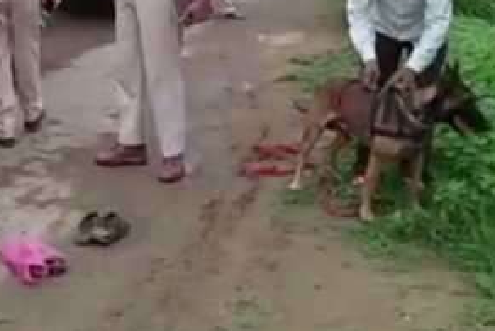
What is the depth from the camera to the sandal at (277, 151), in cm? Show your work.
Edges: (251, 150), (298, 150)
True span parallel to the image plane ≈ 28.3 cm
Span in the image = 298 - 251 = 47 px
Focal length ≈ 1270 px
Depth = focal length * true span / span in the image = 1270 * 28.3 / 47 = 764.7 cm
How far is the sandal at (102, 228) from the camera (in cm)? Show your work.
Edges: (76, 228), (129, 228)
True span parallel to the image plane ≈ 24.8 cm
Span in the image = 129 - 76 = 53 px
Depth = focal length * true span / span in the image = 1270 * 24.8 / 53 = 594.3 cm
